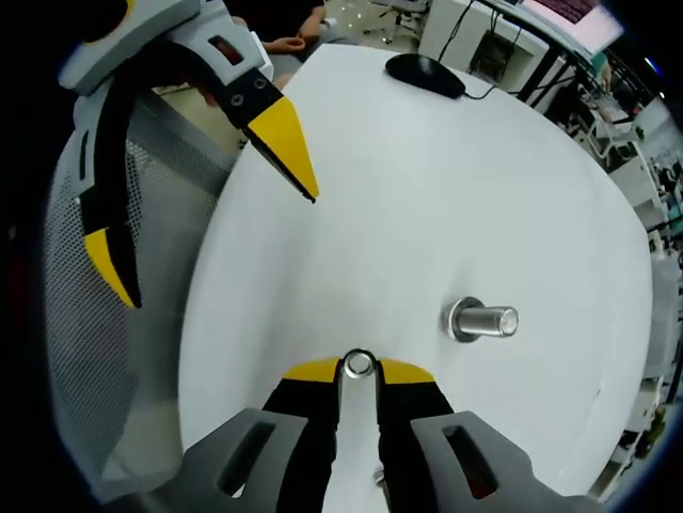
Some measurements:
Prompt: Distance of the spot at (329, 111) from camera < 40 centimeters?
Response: Yes

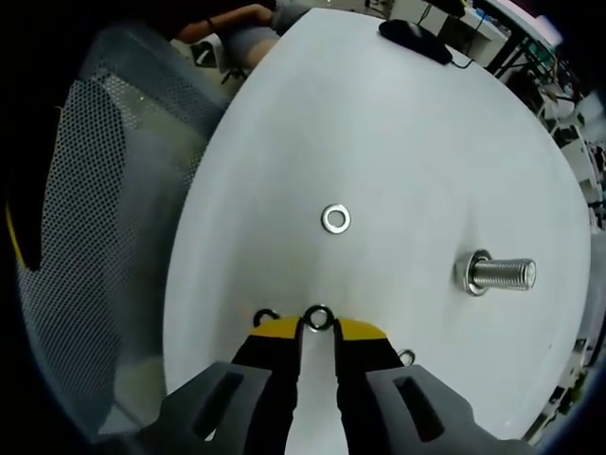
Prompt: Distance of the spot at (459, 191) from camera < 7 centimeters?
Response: No

